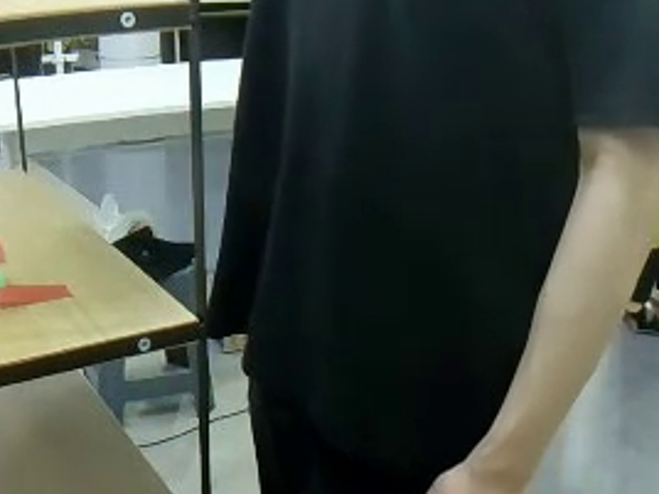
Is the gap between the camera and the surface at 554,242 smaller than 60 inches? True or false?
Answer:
True.
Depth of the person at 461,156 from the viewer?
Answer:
The depth is 23.4 inches.
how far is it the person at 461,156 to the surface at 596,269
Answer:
approx 4.6 inches
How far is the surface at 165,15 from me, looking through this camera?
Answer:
Maybe 17.3 inches.
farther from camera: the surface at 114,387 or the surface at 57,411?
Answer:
Looks like the surface at 114,387.
